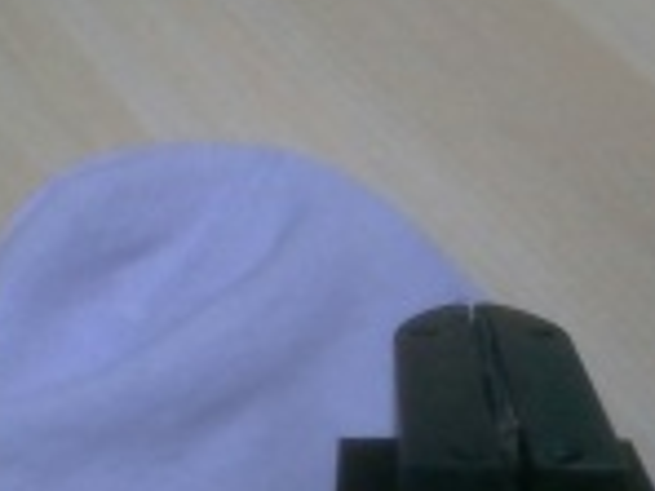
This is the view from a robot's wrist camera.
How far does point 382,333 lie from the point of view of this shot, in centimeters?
15.5 centimeters.

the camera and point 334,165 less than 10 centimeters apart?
No.

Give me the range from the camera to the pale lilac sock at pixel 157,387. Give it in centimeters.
15.3 centimeters.

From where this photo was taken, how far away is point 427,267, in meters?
0.161 meters.

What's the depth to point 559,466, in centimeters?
6.8 centimeters.

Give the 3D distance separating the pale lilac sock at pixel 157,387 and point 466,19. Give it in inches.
3.7 inches.

